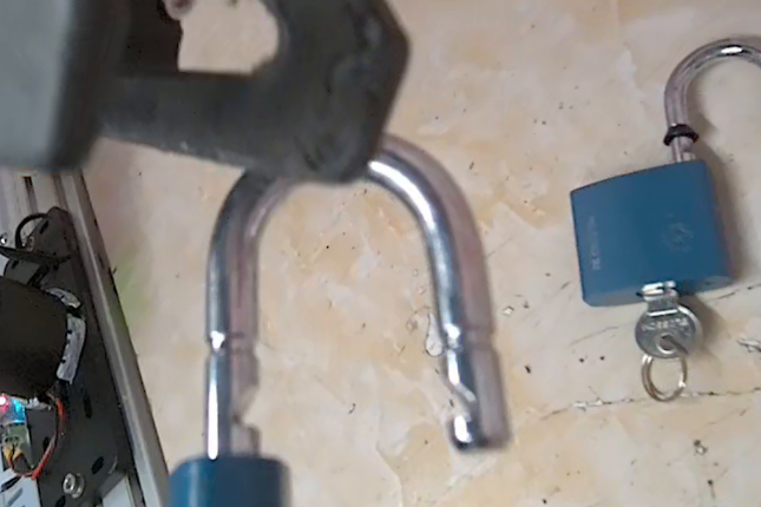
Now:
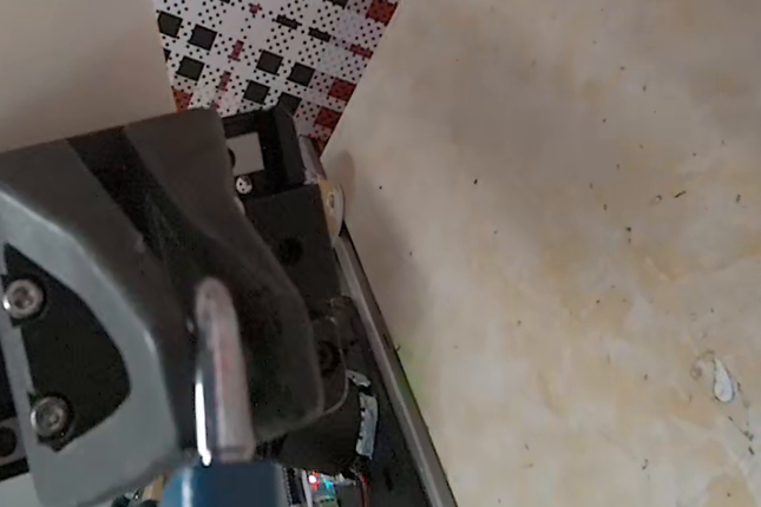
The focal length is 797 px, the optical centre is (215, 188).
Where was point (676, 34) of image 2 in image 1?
out of view
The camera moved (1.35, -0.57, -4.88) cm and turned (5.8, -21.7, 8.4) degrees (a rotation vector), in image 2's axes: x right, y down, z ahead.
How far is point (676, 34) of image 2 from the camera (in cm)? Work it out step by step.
Same point in image 1: out of view, so can't triangulate
Depth by eye ≈ 37.8 cm
